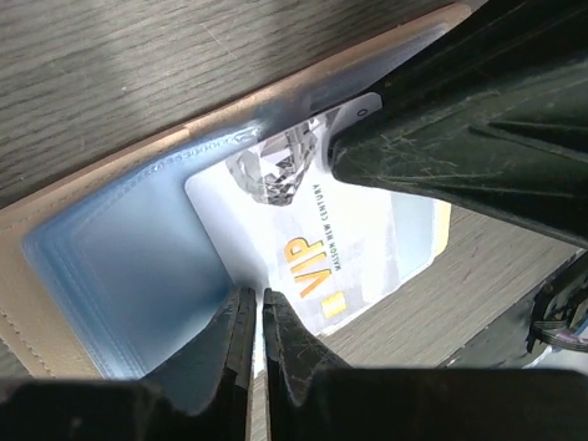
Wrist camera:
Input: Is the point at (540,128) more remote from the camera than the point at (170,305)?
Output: No
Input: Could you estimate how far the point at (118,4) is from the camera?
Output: 9.5 centimeters
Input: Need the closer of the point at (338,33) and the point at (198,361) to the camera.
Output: The point at (198,361)
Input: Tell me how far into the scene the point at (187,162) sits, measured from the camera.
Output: 11.8 centimeters
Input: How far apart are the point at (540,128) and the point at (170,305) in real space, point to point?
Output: 10.0 centimeters
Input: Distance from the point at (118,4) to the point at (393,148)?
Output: 6.7 centimeters
